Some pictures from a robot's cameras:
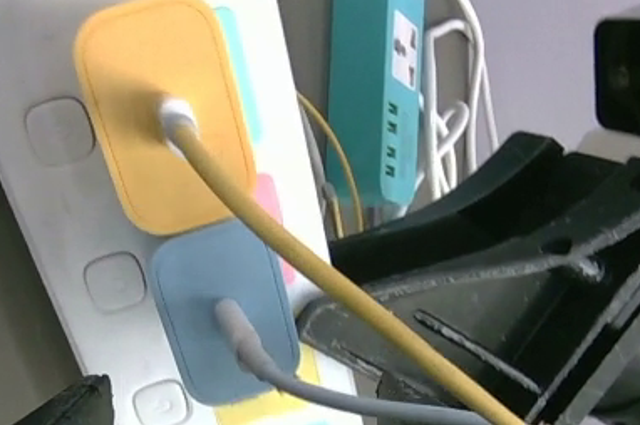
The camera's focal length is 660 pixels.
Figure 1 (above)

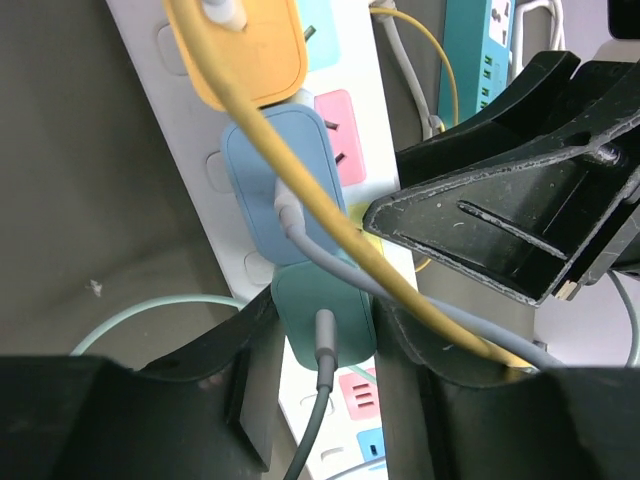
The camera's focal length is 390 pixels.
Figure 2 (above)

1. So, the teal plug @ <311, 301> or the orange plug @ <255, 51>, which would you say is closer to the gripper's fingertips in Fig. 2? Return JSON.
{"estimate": "teal plug"}
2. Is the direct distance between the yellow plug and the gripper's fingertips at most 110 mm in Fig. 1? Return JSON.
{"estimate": true}
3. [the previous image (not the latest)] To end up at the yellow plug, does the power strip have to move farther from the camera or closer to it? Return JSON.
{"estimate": "closer"}
